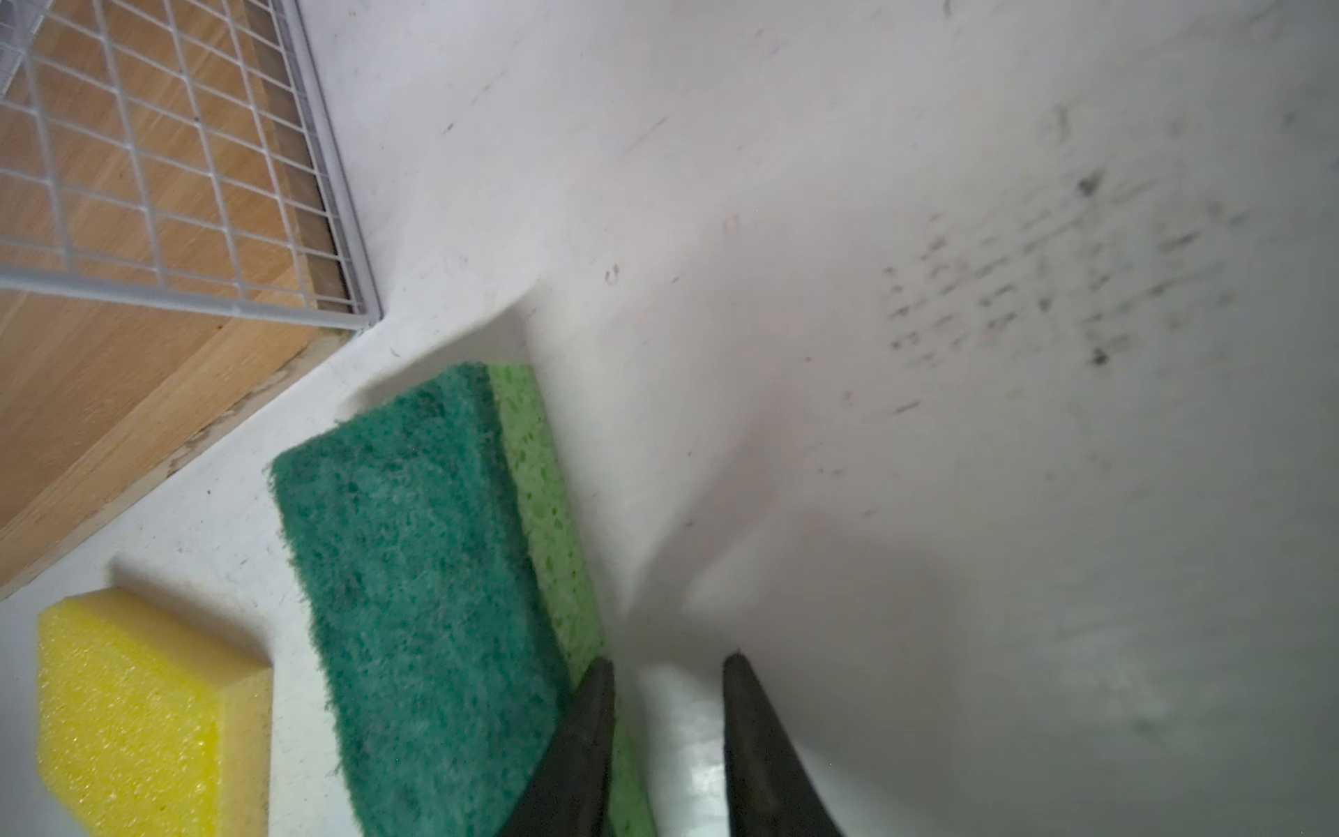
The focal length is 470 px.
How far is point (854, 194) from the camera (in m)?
0.081
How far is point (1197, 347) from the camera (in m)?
0.066
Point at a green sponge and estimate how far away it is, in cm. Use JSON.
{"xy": [429, 530], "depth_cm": 9.1}
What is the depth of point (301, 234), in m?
0.123
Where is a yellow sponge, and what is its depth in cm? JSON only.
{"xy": [150, 699], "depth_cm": 14.3}
